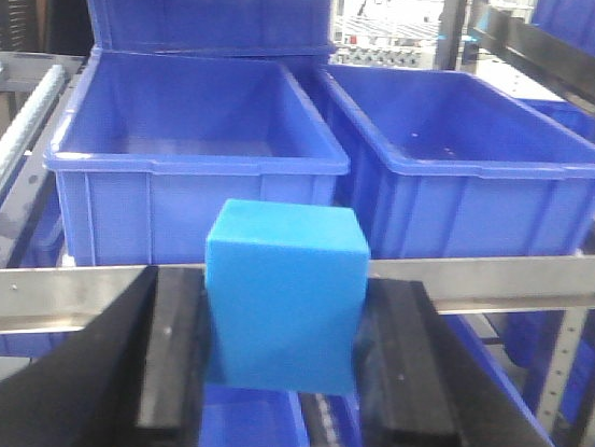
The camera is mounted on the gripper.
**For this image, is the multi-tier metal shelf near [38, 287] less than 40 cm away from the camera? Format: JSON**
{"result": false}

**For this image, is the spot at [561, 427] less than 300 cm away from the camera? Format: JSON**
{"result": true}

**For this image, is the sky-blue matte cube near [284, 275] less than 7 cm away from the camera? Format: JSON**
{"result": false}

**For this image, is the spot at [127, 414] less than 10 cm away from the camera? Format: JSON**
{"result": true}

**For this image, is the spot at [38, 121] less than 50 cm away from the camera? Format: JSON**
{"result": false}

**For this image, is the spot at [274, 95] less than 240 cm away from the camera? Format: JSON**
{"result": true}

